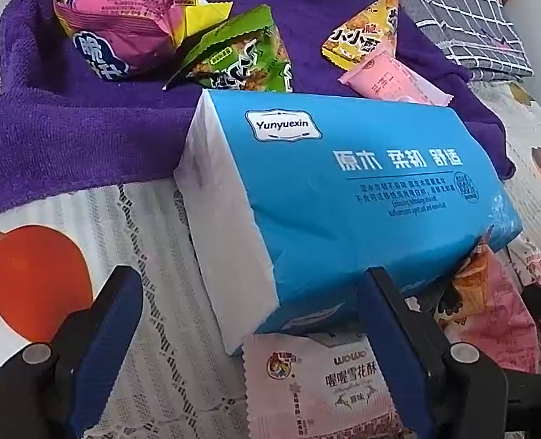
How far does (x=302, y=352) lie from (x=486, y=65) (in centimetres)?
41.4

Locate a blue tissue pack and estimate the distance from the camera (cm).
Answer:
(348, 193), 13.8 cm

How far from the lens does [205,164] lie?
0.151 m

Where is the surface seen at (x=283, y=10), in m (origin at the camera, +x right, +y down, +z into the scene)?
(0.013, -0.179, 0.314)

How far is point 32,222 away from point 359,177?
0.431ft

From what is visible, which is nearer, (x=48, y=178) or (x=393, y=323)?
(x=393, y=323)

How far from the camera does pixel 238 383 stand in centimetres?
14.7

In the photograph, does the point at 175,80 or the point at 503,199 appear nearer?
the point at 503,199

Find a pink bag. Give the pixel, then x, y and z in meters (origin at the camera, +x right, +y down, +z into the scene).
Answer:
(120, 23), at (-0.066, -0.086, 0.153)

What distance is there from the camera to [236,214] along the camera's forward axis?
5.17 inches

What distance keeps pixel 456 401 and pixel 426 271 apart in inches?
3.36

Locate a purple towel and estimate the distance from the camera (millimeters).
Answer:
(125, 142), 155 millimeters

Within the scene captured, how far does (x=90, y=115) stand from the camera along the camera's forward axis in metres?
0.141

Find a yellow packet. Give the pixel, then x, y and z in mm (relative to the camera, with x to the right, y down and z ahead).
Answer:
[361,30], at (74, -148, 288)

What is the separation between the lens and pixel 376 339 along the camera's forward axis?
102mm

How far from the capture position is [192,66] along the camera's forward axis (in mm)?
201

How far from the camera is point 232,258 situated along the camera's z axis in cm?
13.7

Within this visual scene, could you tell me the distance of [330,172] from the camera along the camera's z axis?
13.9 cm

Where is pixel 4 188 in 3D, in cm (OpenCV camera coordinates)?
(-10.7, -1.0, 13.7)

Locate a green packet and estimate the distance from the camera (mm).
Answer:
(244, 57), 190 mm

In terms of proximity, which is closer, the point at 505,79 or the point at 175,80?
the point at 175,80

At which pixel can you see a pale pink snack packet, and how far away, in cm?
(322, 402), 12.4 cm

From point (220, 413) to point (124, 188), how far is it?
10.5 centimetres
